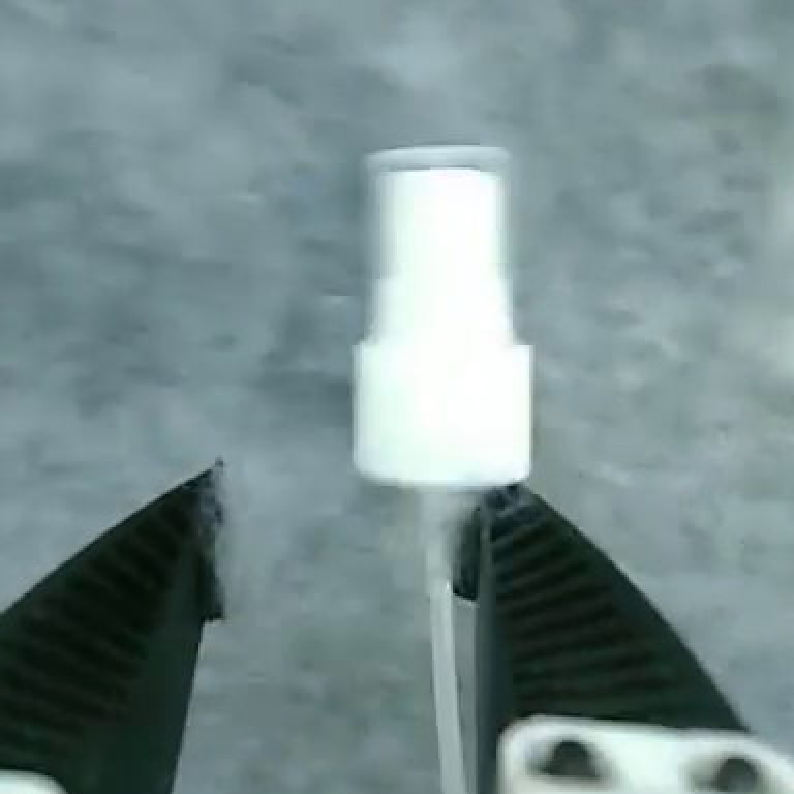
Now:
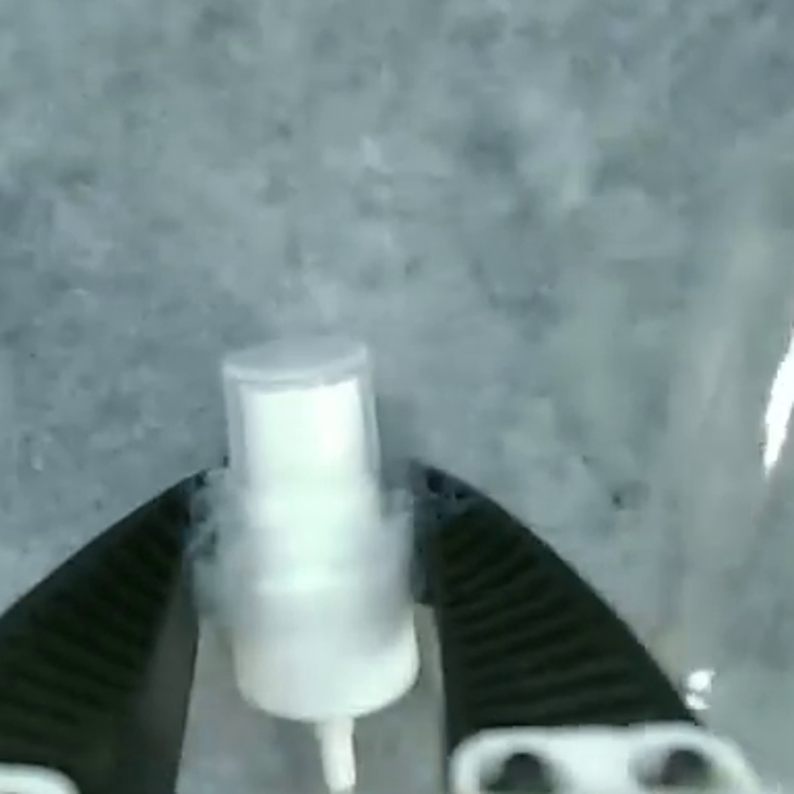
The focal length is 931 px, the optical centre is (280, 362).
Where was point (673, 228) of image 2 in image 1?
out of view
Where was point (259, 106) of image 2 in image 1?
out of view
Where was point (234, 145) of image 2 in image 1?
out of view
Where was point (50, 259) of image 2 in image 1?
out of view
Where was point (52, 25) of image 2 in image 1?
out of view
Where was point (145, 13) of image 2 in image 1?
out of view
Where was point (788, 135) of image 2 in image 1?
out of view
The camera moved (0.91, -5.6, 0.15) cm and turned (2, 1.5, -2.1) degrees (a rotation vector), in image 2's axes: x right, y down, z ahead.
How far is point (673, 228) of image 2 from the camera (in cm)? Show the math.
Same point in image 1: out of view, so can't triangulate
Estimated depth ≈ 9.8 cm
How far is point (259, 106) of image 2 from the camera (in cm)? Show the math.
Same point in image 1: out of view, so can't triangulate
Estimated depth ≈ 9.8 cm
